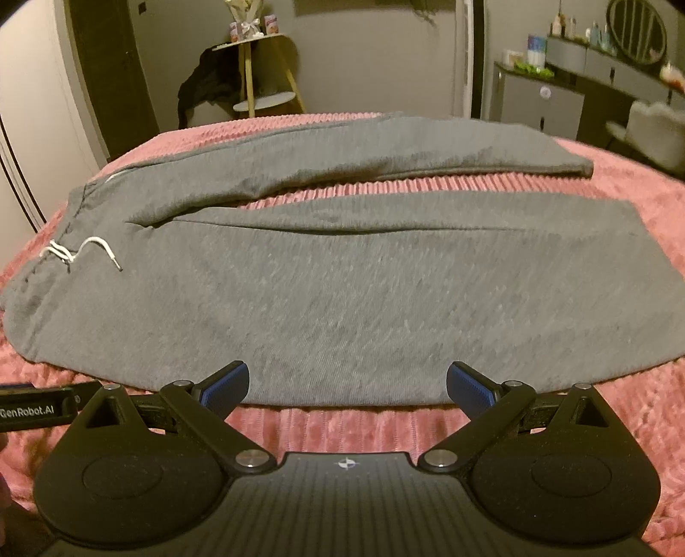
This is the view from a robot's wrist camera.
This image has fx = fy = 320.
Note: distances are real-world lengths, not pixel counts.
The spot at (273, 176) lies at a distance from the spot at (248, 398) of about 25.2 centimetres.
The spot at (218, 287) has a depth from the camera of 24.1 centimetres.
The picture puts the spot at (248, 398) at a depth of 17.3 centimetres.
